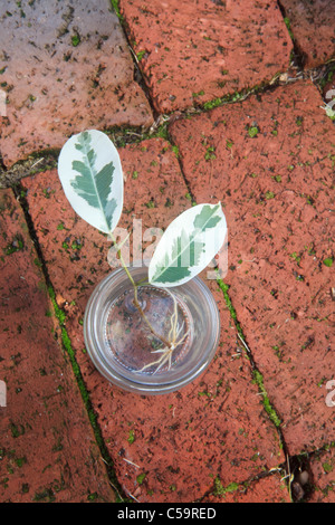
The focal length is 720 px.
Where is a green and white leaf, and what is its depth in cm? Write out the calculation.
Location: (93, 179)
Edges: (82, 133), (106, 232)
Size in the image = sqrt((106 - 82)^2 + (232 - 133)^2) = 102 px
True size: about 5.4 cm
Depth = focal length * true size / size in the image = 720 * 5.4 / 102 = 38.1 cm
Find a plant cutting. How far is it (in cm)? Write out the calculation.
Location: (152, 297)
Edges: (94, 130), (179, 387)
Size in the image = sqrt((179 - 94)^2 + (387 - 130)^2) = 271 px
True size: about 16.3 cm
Depth = focal length * true size / size in the image = 720 * 16.3 / 271 = 43.3 cm
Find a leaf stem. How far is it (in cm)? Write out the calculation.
Location: (136, 295)
Edges: (109, 234), (169, 347)
Size in the image = sqrt((169 - 109)^2 + (347 - 234)^2) = 128 px
True size: about 7.5 cm
Depth = focal length * true size / size in the image = 720 * 7.5 / 128 = 42.2 cm
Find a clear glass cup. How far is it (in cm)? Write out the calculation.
Location: (151, 333)
Edges: (84, 324), (218, 340)
Size in the image = sqrt((218 - 84)^2 + (340 - 324)^2) = 135 px
True size: about 8.3 cm
Depth = focal length * true size / size in the image = 720 * 8.3 / 135 = 44.3 cm
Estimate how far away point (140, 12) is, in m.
0.468
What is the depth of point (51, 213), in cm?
45.7
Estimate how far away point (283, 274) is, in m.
0.470
